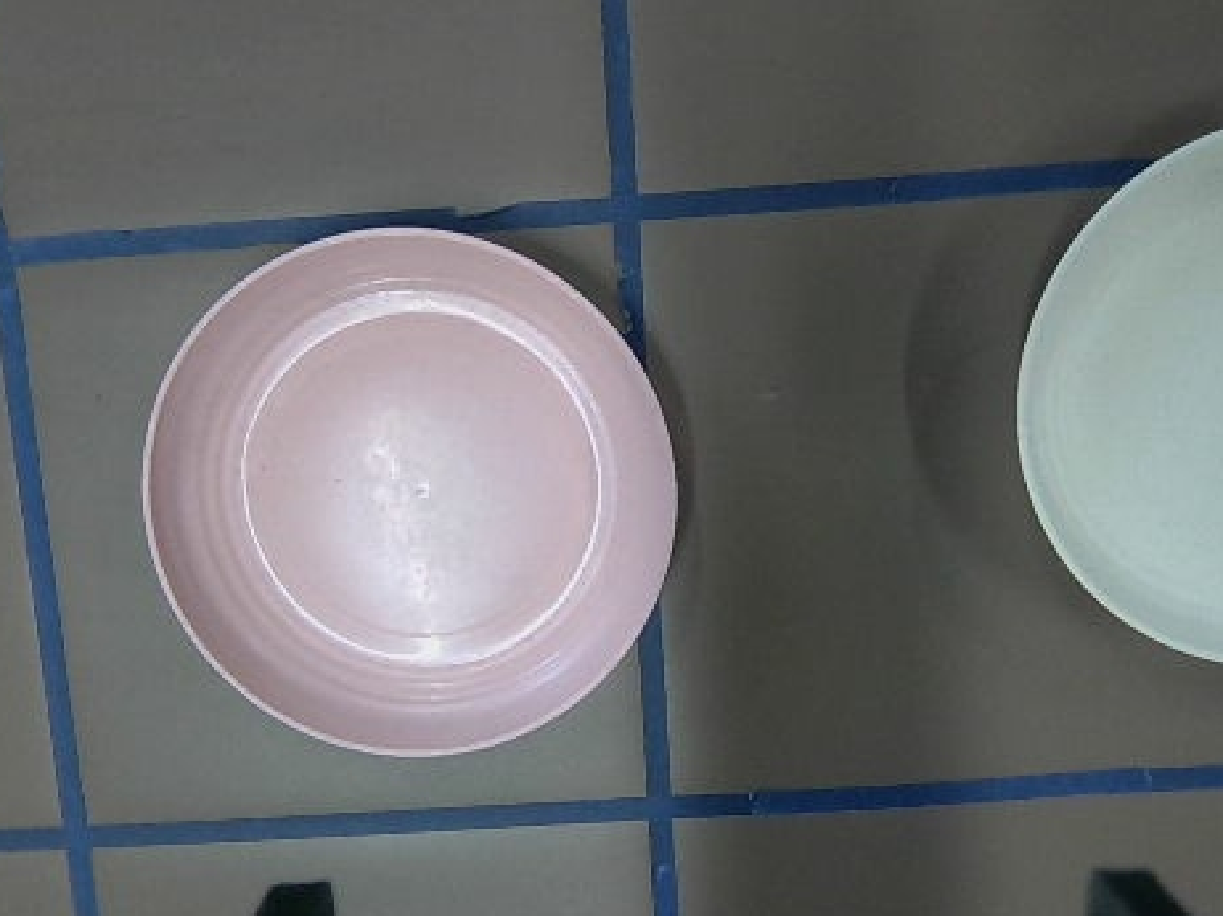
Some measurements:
(1) How far off is the pale pink plate at column 408, row 485 from whoever took this picture in meters? A rough figure will do.
Solution: It's about 0.49 m away.
(2) How broad is the pale pink plate at column 408, row 485 in meters? A rough figure will do.
Solution: I'd estimate 0.20 m.
